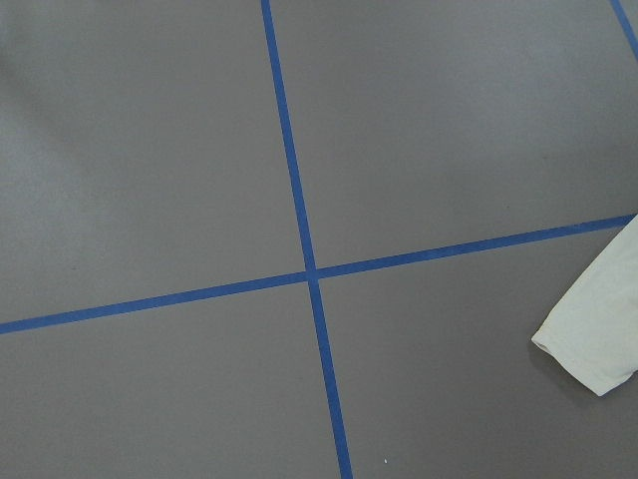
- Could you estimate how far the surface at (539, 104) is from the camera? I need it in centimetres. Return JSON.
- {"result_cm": 49.5}
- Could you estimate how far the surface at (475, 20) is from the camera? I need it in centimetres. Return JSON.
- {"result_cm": 52.5}
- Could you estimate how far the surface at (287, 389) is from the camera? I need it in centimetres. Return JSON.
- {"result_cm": 41.7}
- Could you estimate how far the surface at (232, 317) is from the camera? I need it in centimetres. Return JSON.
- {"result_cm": 43.4}
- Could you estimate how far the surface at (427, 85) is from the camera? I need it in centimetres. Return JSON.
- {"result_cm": 50.2}
